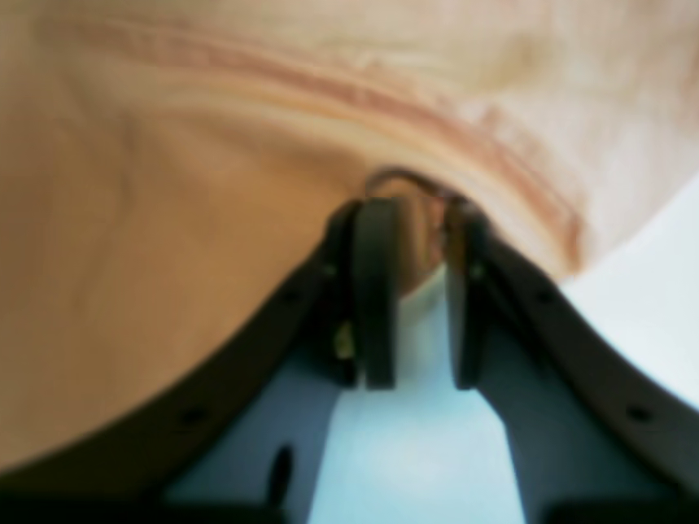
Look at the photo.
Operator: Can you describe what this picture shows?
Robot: A blurry close-up shows two dark gripper fingers at a tan, fabric-like item with a reddish-brown band along its curved edge, against a pale surface.
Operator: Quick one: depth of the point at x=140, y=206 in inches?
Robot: 4.8
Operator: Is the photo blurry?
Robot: Yes, the photo is quite blurry.
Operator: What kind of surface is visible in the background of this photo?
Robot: The background is a plain, pale white to light blue surface.
